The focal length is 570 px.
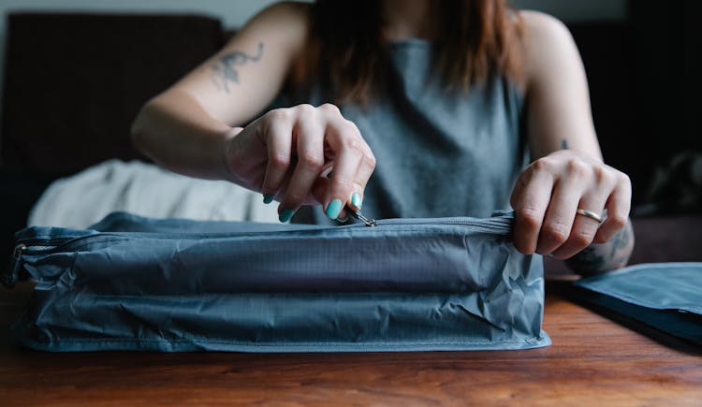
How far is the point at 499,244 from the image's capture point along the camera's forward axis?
387 millimetres

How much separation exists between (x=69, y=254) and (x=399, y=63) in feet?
2.17

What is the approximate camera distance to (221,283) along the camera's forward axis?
377 millimetres

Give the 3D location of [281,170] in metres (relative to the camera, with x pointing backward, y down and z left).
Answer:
(-0.41, -0.02, 0.05)

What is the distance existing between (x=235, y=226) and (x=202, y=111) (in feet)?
0.63

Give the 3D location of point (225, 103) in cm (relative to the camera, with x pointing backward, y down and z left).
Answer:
(-83, -15, 18)

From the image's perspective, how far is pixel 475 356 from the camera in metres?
0.36

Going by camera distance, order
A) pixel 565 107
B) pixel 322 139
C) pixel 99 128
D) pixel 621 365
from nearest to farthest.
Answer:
pixel 621 365 < pixel 322 139 < pixel 565 107 < pixel 99 128

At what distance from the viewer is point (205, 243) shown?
0.37m

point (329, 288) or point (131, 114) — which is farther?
point (131, 114)

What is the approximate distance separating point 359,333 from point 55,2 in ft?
8.32

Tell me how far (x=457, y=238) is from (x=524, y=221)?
5 centimetres

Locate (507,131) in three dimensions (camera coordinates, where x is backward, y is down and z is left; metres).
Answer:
(-0.93, -0.12, -0.25)

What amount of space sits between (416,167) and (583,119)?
25 centimetres

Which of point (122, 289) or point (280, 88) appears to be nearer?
point (122, 289)

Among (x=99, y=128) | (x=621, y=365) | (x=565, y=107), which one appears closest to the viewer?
(x=621, y=365)

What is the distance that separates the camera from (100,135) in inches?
84.8

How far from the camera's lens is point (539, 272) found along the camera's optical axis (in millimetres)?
413

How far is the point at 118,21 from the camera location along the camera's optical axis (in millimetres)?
2215

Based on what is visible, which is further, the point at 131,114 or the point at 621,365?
the point at 131,114

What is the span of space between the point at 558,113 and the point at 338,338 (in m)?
0.59

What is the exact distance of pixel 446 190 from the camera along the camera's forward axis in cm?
90

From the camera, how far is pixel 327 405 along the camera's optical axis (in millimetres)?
290
